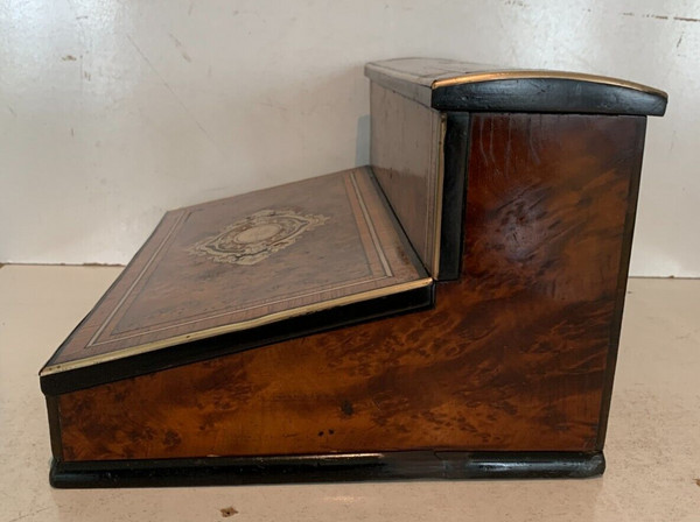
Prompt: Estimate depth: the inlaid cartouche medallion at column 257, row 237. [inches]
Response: ~29.6 in

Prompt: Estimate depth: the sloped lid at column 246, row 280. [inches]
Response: ~25.8 in

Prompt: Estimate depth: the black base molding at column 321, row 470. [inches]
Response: ~23.8 in

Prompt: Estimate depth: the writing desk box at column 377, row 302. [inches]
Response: ~23.0 in

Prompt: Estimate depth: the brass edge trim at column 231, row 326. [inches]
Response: ~23.1 in

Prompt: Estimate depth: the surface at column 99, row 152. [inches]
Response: ~37.6 in

